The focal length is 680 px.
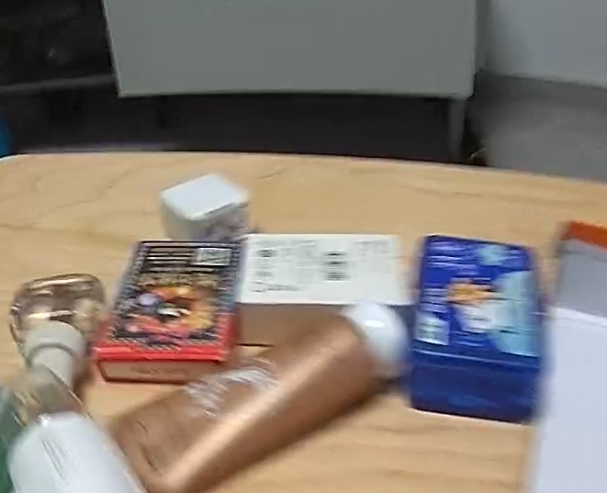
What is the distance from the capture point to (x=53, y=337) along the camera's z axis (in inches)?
11.31

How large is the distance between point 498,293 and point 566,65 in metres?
1.472

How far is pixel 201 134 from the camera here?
4.590 ft

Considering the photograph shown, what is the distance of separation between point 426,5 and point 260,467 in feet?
3.110

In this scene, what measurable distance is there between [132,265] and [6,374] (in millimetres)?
84

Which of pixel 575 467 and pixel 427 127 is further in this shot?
pixel 427 127

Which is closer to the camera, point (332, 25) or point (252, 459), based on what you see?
point (252, 459)

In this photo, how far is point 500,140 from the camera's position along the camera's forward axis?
4.334 ft

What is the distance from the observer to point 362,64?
111.7 centimetres

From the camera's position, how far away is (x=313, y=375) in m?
0.264

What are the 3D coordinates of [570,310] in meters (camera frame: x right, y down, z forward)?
(0.131, 0.027, 0.316)

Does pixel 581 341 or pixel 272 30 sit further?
pixel 272 30

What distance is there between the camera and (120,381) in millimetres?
298

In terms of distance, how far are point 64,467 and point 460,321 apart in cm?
16.2

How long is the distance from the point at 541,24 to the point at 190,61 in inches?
34.57

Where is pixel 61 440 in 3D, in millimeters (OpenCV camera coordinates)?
(-77, 61, 203)

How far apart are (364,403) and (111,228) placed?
209 mm

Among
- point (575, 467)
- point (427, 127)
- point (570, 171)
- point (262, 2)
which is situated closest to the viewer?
point (575, 467)

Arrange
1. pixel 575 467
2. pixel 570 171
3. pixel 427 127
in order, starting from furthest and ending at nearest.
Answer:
pixel 427 127, pixel 570 171, pixel 575 467

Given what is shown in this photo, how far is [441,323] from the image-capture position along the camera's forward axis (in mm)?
271

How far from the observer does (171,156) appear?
484 mm

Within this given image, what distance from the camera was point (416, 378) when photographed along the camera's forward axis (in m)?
0.268

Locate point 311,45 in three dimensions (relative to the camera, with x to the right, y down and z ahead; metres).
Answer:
(0.022, -0.332, 1.100)
